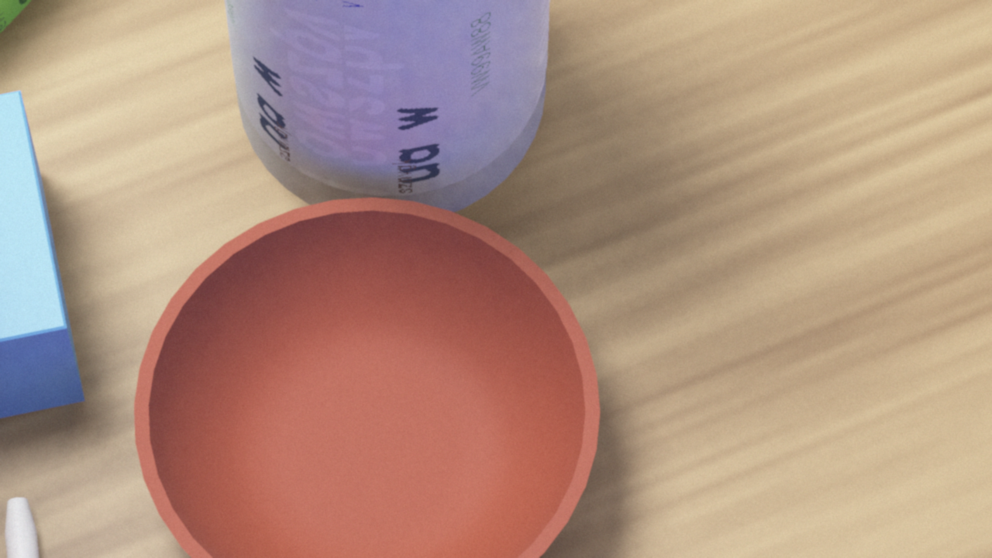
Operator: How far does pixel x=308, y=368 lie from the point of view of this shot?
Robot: roughly 80.3 centimeters
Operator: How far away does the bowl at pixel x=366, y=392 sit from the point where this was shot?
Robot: roughly 80.1 centimeters
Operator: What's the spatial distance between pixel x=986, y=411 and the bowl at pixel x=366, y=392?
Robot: roughly 13.2 centimeters
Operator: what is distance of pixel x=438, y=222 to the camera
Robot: roughly 79.0 centimeters
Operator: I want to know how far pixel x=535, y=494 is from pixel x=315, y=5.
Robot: roughly 11.7 centimeters
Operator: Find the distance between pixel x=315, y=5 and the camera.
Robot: roughly 73.4 centimeters
